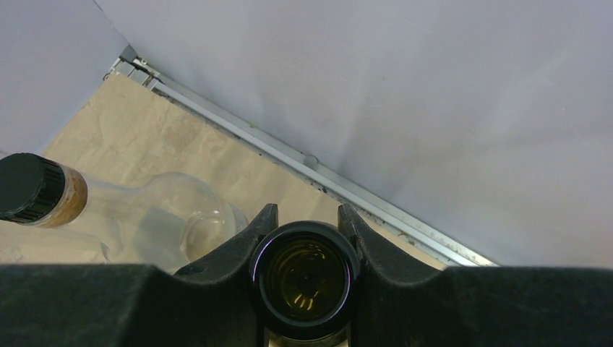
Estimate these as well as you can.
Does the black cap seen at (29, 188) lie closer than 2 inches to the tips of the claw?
No
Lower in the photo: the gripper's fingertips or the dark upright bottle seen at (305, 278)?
The dark upright bottle seen at (305, 278)
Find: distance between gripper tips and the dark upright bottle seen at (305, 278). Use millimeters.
56 millimeters
